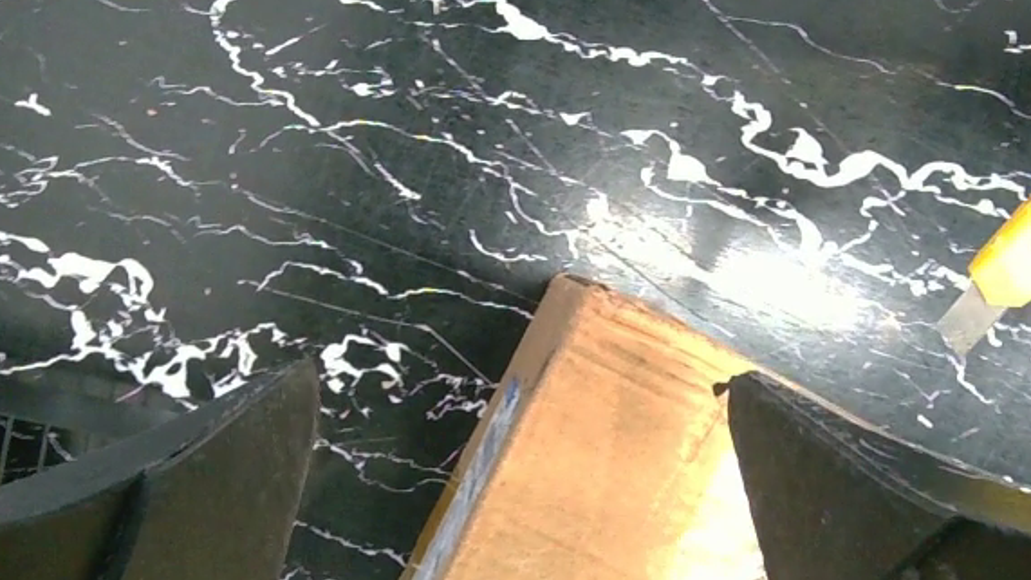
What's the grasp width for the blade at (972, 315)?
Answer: 16 millimeters.
